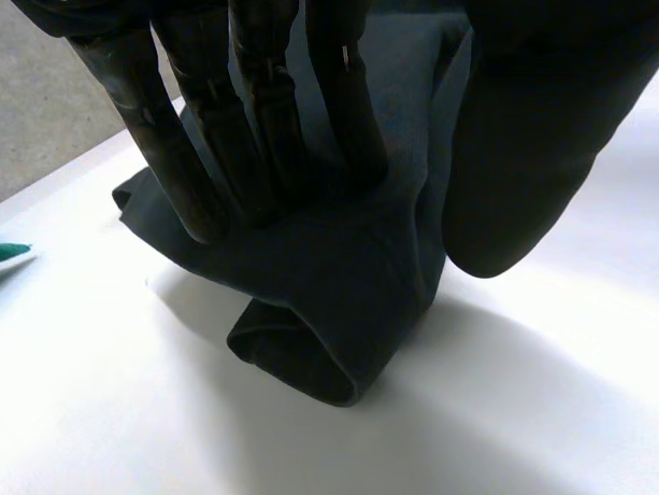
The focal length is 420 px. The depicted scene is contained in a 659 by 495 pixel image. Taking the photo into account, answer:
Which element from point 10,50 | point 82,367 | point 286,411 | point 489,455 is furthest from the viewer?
point 10,50

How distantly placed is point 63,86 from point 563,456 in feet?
2.403

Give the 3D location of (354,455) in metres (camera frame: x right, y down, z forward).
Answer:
(0.009, 0.078, 0.157)

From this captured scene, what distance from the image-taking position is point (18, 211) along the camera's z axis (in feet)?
1.626

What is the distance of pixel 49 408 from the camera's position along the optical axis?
0.203 m

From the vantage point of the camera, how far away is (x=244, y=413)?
0.180 meters

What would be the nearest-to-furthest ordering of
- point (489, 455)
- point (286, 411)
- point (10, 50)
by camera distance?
point (489, 455) → point (286, 411) → point (10, 50)

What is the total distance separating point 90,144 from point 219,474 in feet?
2.098

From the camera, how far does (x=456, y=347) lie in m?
0.183

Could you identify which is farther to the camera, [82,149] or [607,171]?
[82,149]

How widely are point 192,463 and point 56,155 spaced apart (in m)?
0.623

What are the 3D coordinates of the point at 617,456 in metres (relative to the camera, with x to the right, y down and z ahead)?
(0.097, 0.070, 0.140)

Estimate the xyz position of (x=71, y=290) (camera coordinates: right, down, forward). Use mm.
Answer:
(-168, 28, 272)

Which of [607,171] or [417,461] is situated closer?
[417,461]

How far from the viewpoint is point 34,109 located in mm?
600

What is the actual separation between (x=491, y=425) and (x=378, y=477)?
1.81 inches

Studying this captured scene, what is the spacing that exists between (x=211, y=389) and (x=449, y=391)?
105 mm

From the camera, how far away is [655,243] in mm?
201

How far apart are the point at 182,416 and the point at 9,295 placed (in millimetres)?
193

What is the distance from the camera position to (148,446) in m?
0.177

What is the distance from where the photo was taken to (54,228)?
14.42 inches

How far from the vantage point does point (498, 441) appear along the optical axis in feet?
0.495

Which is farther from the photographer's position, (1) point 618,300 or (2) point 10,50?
(2) point 10,50
